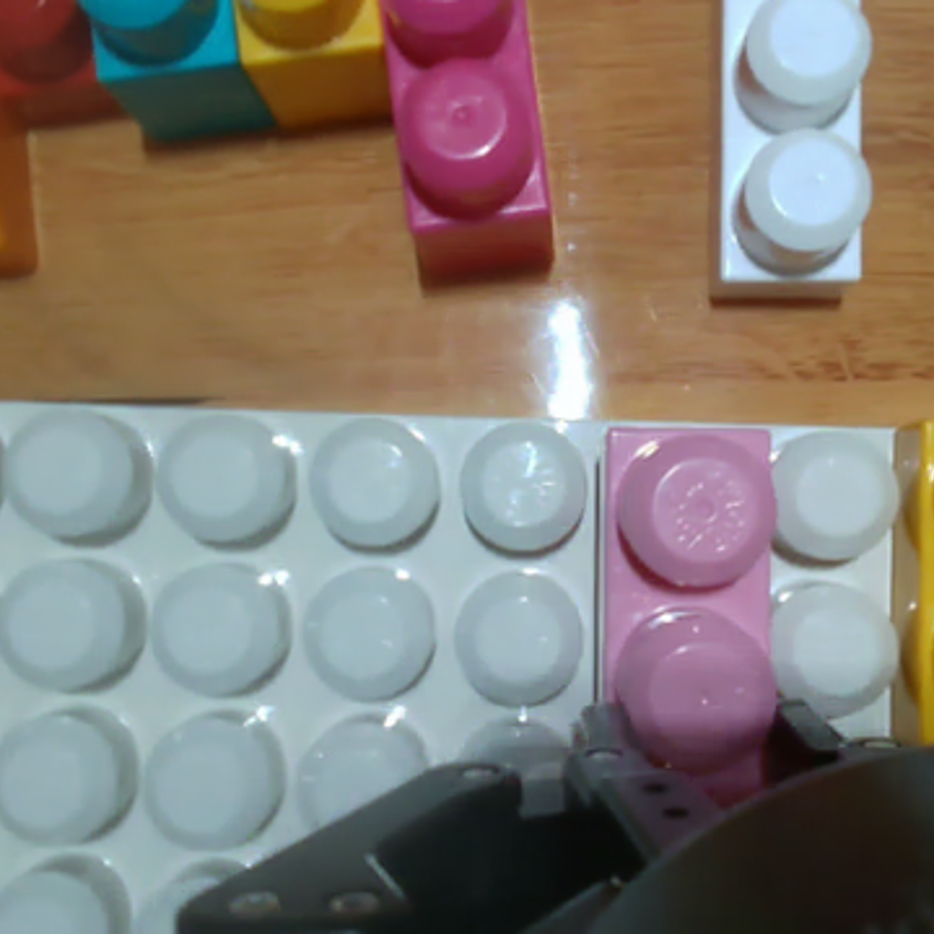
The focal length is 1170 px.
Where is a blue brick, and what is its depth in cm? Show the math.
Pixel: (164, 40)
Edges: (100, 74), (237, 57)
Size in the image = √((237 − 100)² + (74 − 57)²) = 138 px
Real size ≈ 3.0 cm
Distance = focal length × real size ÷ size in the image = 1170 × 3.0 ÷ 138 = 25.4 cm
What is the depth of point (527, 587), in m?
0.247
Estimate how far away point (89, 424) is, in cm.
24.5
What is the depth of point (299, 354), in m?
0.284
